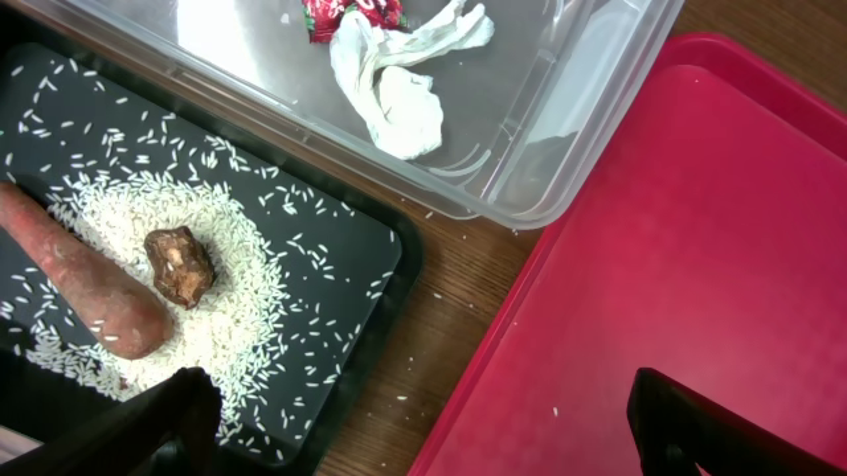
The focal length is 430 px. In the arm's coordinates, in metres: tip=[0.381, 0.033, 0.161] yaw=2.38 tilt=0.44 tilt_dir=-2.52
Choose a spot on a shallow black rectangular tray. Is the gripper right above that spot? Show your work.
Shallow black rectangular tray: pixel (36, 414)
Where the gripper would land: (398, 288)
Gap right in the image ≈ -0.205 m
Gap up in the image ≈ -0.070 m
Image right, in the arm's axes = (cos(yaw), sin(yaw)) = (cos(2.38), sin(2.38)) = (-0.724, 0.690)
Image up, in the arm's axes = (-sin(yaw), cos(yaw)) = (-0.690, -0.724)
Move = gap right × image right + gap up × image up = -0.205 × (-0.724, 0.690) + (-0.070) × (-0.690, -0.724) = (0.197, -0.091) m
Goal = tip + move = (0.381, 0.033) + (0.197, -0.091) = (0.578, -0.058) m
Length of the move = √(0.197² + (-0.091)²) = 0.217 m
Lined up (within 0.02 m)? 0.217 ≥ 0.02, so no
